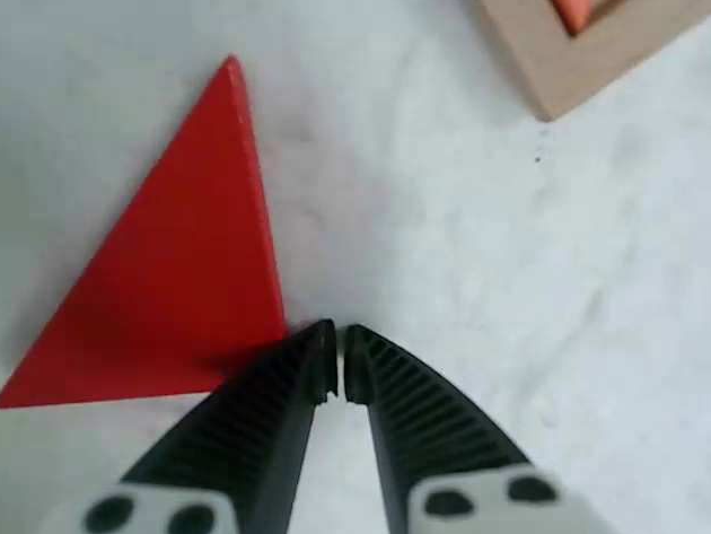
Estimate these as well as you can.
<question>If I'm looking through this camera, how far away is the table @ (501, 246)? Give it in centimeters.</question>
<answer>12.5 centimeters</answer>
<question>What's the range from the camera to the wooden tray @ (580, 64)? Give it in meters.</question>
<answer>0.101 meters</answer>
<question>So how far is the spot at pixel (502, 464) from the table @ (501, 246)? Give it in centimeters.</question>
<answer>5.6 centimeters</answer>
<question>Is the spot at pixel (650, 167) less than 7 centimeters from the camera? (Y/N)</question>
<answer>N</answer>
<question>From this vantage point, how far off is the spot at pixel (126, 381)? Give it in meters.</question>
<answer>0.132 meters</answer>
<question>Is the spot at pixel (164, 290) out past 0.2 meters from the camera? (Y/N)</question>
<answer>N</answer>
